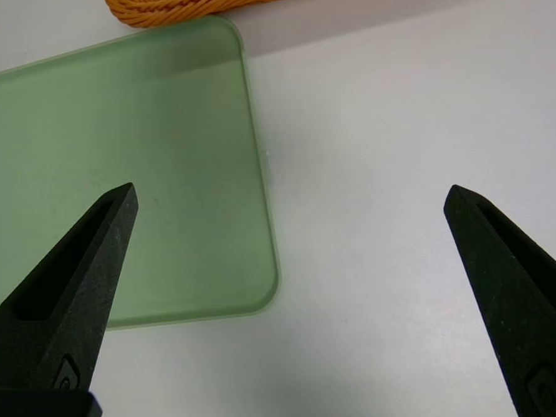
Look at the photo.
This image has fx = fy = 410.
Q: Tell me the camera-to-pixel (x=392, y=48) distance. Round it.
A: 35 centimetres.
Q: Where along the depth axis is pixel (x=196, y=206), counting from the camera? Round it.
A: 37 centimetres.
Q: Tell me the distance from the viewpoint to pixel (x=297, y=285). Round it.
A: 36 centimetres.
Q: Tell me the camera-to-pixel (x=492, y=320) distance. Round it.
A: 9 centimetres.
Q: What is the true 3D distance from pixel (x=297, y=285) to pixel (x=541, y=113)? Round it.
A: 24 centimetres.
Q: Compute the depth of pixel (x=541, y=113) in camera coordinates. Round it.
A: 33 centimetres.
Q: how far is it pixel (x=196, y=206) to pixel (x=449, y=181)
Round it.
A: 22 centimetres.
